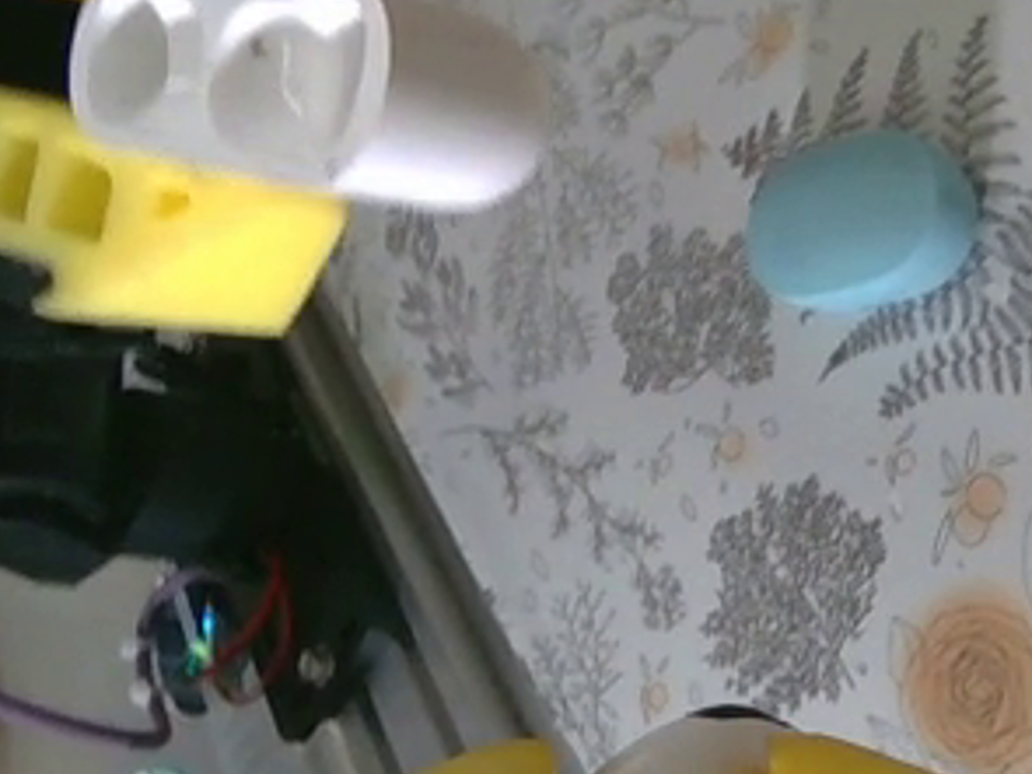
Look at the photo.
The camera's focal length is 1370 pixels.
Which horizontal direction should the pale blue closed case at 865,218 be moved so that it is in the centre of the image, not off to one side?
left

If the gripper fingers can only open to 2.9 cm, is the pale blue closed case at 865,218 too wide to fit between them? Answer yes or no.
yes

